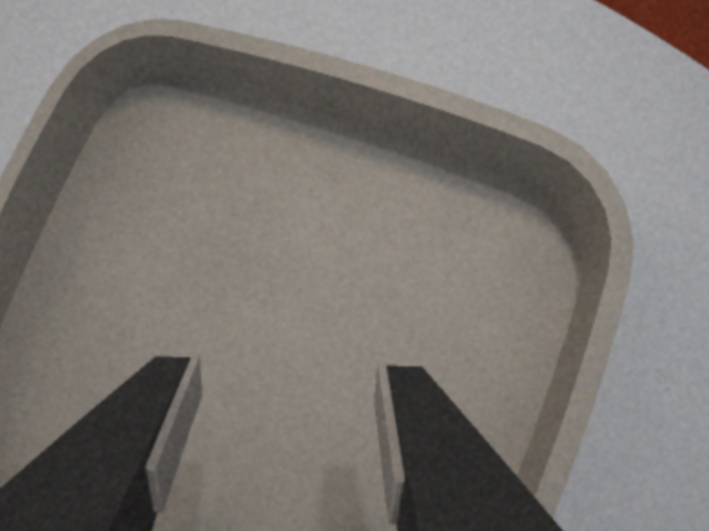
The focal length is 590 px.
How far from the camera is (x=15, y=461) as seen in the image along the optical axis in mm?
180

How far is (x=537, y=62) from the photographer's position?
21.5 centimetres

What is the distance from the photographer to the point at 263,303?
0.19 meters

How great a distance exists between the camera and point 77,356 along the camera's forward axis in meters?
0.19

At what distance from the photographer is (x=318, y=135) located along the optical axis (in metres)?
0.21

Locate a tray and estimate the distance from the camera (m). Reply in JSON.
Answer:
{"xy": [289, 318], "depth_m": 0.190}

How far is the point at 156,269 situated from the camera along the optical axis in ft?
0.64

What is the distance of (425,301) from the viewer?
189 millimetres

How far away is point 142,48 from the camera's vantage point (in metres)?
0.20

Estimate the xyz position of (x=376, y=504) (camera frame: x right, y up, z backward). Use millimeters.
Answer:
(7, -74, -173)
